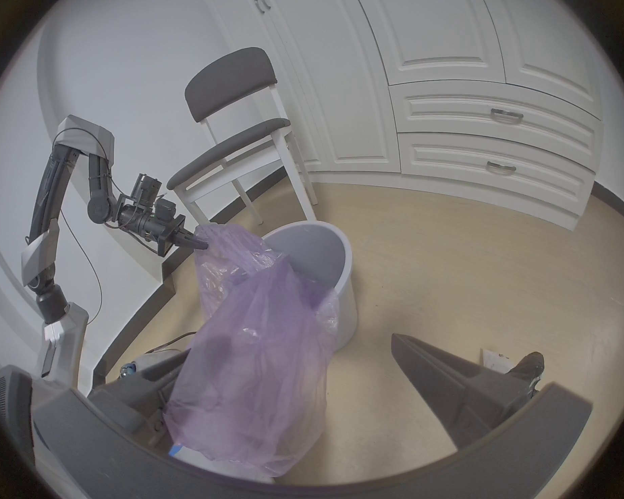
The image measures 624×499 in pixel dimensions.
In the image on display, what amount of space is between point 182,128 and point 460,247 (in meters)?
1.50

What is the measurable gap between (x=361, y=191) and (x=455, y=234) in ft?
1.62

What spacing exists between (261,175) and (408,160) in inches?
41.51

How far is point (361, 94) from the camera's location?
53.0 centimetres

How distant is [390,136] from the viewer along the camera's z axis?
1.954ft

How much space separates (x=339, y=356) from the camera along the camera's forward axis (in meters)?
0.36

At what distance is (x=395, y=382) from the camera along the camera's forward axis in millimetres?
285

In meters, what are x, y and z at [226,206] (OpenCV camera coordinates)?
(-0.611, -0.313, 1.161)

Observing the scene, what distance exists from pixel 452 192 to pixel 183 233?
0.92m

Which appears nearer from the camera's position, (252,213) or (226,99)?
(226,99)

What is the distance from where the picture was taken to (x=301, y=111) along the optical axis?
749mm

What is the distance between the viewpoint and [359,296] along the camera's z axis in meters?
0.46

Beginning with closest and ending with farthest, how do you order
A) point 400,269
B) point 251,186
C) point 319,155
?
point 400,269
point 319,155
point 251,186

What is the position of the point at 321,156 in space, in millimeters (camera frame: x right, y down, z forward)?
(55, -516, 905)

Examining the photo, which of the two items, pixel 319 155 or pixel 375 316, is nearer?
pixel 375 316

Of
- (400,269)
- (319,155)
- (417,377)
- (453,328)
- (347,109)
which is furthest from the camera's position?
(319,155)

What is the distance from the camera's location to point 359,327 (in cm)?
39.9

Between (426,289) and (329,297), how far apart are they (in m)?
0.34

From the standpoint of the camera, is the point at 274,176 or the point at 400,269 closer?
the point at 400,269

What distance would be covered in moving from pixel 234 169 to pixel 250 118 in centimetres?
92.1

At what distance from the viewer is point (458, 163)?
19.21 inches

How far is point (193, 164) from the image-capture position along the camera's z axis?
0.37 m

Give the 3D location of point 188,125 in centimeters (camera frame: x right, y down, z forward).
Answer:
(-77.3, -78.4, 80.2)
